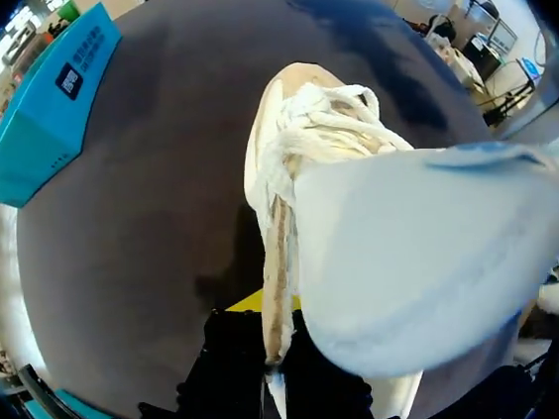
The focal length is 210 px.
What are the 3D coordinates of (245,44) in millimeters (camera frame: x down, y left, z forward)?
(-230, 46, 222)

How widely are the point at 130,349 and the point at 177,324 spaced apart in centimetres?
8.4

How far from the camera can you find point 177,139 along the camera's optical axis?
19.0cm

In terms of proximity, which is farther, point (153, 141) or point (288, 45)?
point (288, 45)

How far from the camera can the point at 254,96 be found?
19.9cm

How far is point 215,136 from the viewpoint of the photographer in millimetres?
190

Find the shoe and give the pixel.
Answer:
(318,135)

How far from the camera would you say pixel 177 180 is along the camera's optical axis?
0.594 feet

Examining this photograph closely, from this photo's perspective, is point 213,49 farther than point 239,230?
Yes

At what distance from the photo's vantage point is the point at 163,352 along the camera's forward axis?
147 mm

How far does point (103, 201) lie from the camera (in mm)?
177

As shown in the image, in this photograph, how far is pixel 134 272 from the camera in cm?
16.3

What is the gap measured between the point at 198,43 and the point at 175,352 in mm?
400

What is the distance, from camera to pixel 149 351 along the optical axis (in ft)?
0.48

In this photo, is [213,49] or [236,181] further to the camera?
[213,49]

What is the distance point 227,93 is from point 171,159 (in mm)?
94

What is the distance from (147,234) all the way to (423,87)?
0.39m

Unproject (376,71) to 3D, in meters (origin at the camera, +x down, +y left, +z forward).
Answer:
(-0.181, -0.128, 0.211)
